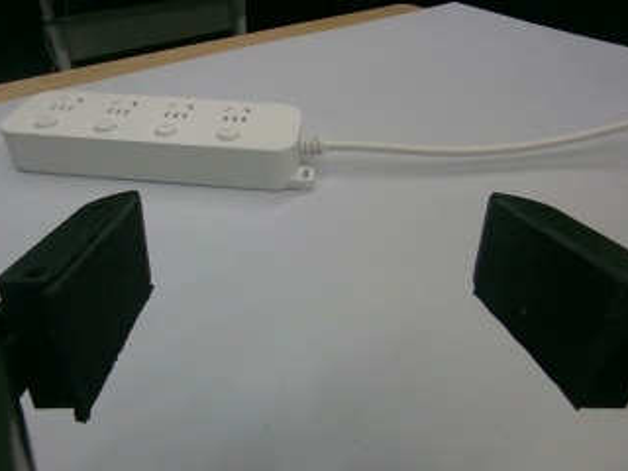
If this image were split down the middle into two tiles, which tile would hold the white rectangular plastic power strip, left or right?
=> left
The white rectangular plastic power strip would vanish from the frame earliest under a pan in which direction, right or left?
=> right
